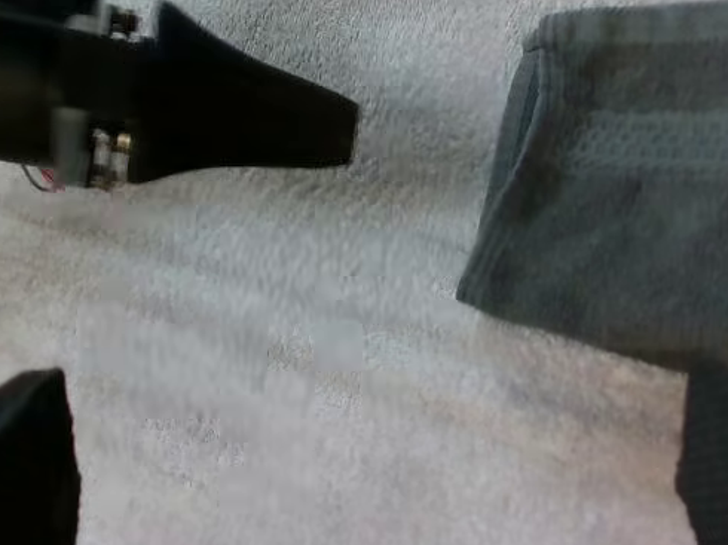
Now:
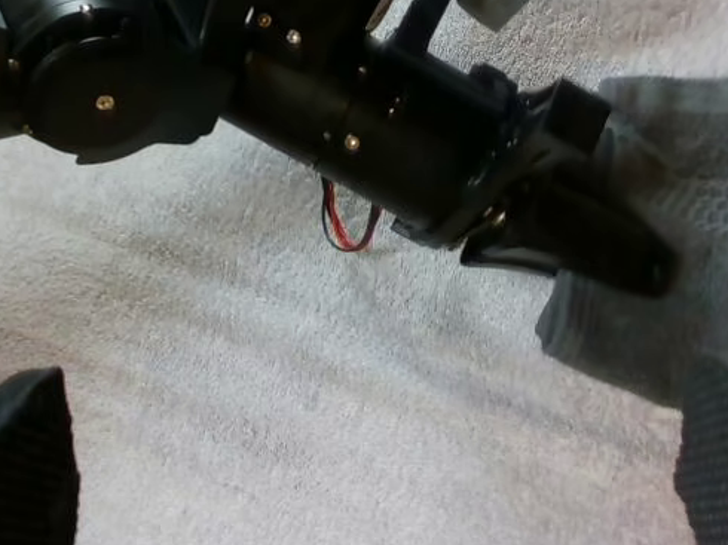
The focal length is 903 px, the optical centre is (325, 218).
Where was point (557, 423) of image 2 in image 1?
[513, 394]
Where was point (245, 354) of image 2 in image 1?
[187, 336]
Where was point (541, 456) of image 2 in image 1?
[497, 429]
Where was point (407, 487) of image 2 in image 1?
[360, 468]
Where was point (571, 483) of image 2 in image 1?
[528, 456]
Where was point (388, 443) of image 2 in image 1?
[339, 423]
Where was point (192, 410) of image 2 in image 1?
[133, 398]
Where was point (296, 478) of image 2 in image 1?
[245, 464]
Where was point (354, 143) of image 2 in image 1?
moved
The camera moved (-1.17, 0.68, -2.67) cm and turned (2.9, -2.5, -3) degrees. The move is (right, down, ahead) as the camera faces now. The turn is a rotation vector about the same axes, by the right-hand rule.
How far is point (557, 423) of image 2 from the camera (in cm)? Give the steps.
Match in image 1: (513, 394)
Lens distortion: small
With the camera's turn undone = (513, 394) rotated by (-2.9, 2.5, 3) degrees = (546, 455)
Parallax in y = 455 - 423 = 32 px
Pixels from centre = 455 - 218 = 237 px
Depth = (focal length * move down - pixels from centre * move ahead) / parallax = (903 * 0.68 - 237 * (-2.67)) / 32 = (614.04 - (-632.79)) / 32 = 1246.83 / 32 = 39.0 cm
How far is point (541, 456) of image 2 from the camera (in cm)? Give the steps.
Match in image 1: (497, 429)
Lens distortion: small
With the camera's turn undone = (497, 429) rotated by (-2.9, 2.5, 3) degrees = (528, 490)
Parallax in y = 490 - 456 = 34 px
Pixels from centre = 490 - 218 = 272 px
Depth = (focal length * move down - pixels from centre * move ahead) / parallax = (903 * 0.68 - 272 * (-2.67)) / 34 = (614.04 - (-726.24)) / 34 = 1340.28 / 34 = 39.4 cm
